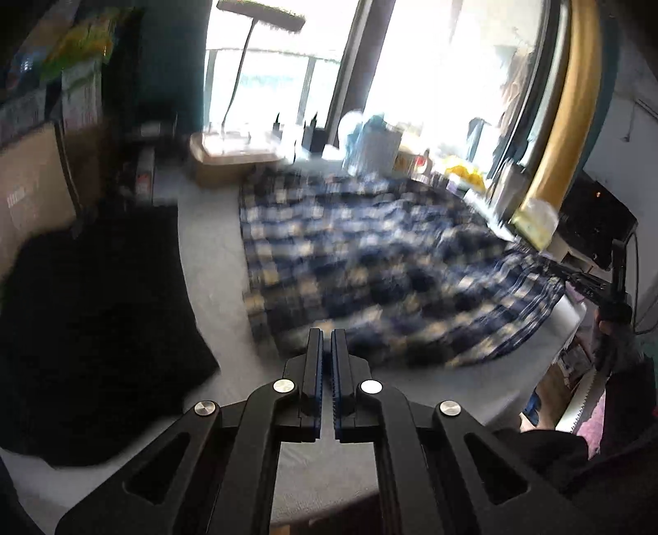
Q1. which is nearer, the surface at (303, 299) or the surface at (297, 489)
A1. The surface at (297, 489)

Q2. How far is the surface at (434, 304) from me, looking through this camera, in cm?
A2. 23.7 centimetres

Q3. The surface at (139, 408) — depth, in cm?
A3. 12.1 centimetres

